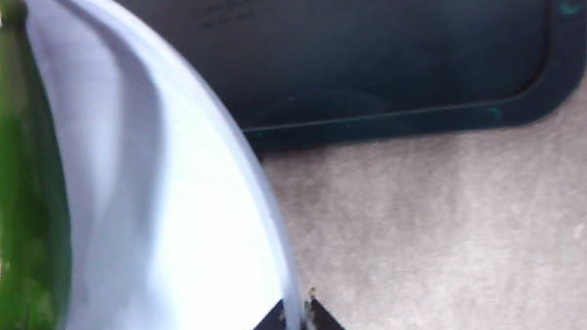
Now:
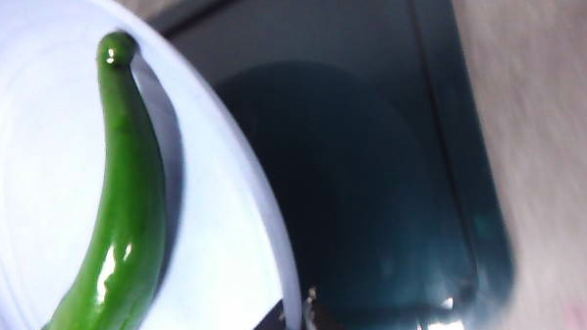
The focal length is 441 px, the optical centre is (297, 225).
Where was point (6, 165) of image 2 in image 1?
out of view
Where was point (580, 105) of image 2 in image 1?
out of view
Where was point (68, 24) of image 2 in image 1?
out of view
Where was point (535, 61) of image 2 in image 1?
out of view
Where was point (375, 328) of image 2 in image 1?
[421, 134]
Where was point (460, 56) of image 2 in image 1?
out of view
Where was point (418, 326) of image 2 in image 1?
[465, 133]
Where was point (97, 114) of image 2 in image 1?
out of view
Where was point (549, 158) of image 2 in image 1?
out of view
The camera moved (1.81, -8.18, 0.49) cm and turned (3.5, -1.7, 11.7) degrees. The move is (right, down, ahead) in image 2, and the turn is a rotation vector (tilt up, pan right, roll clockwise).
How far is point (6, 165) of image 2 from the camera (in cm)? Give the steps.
Same point in image 1: out of view, so can't triangulate
Depth by eye ~ 19.3 cm
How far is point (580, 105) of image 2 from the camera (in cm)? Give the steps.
Same point in image 1: out of view, so can't triangulate
Depth by eye ~ 14.5 cm
